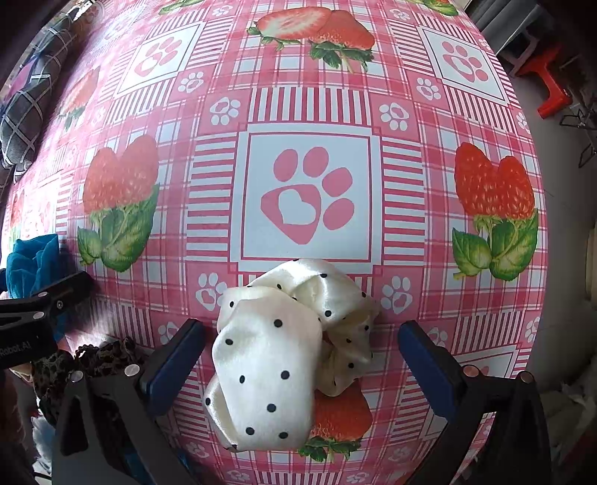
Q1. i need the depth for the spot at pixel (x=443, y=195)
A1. ~0.121 metres

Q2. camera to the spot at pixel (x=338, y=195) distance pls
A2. ~0.121 metres

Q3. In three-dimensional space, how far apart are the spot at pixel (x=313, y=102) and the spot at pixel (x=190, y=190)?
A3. ~0.092 metres

